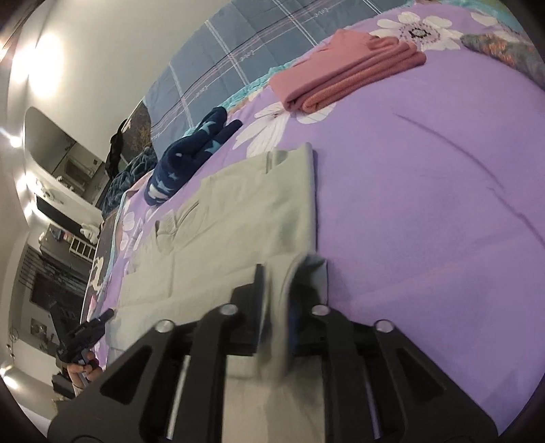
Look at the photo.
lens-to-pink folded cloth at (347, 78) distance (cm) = 18.9
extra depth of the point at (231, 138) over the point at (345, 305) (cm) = 26.1
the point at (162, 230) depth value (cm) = 32.4
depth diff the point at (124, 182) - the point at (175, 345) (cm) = 95.2
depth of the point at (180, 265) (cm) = 23.0
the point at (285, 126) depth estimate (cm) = 21.8
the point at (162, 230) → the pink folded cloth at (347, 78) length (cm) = 35.3
